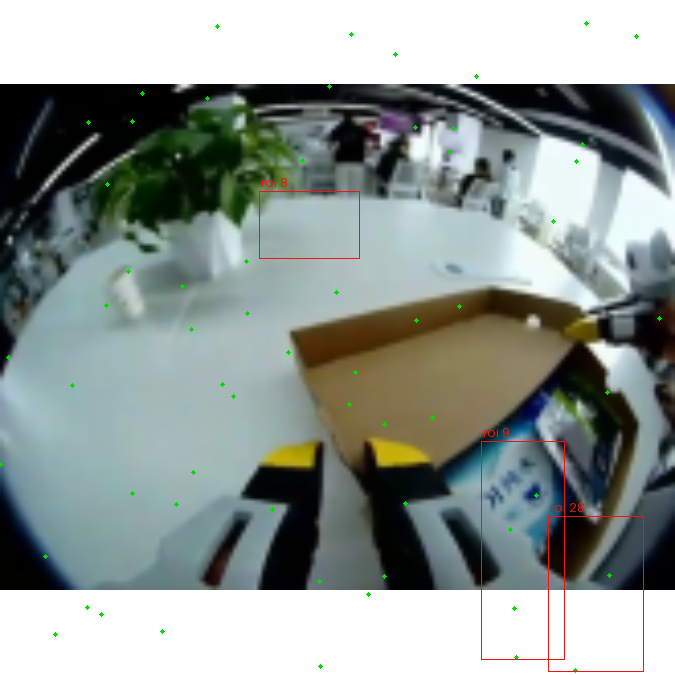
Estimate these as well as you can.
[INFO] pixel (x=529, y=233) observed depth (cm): 312
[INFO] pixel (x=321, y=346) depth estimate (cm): 23
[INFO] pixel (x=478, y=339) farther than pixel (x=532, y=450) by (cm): 10
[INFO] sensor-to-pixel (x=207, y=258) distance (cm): 36
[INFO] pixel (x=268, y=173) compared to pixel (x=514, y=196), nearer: pixel (x=268, y=173)
